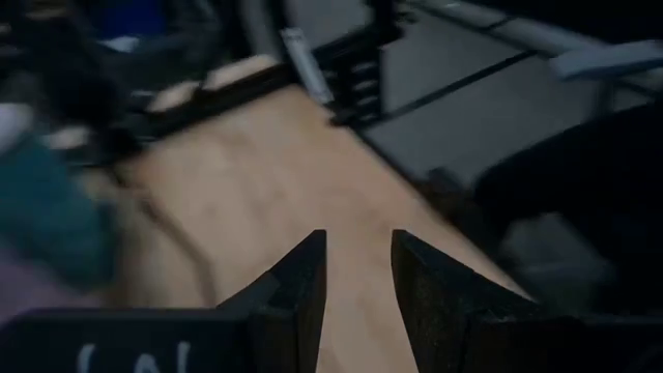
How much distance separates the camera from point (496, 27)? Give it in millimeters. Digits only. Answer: 2436
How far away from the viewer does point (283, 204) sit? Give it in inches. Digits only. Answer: 18.7
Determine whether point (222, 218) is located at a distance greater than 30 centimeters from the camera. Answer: Yes
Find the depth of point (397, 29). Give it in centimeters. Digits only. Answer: 74.9
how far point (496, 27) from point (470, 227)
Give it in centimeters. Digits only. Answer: 260.7
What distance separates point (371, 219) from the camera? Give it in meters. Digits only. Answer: 0.435
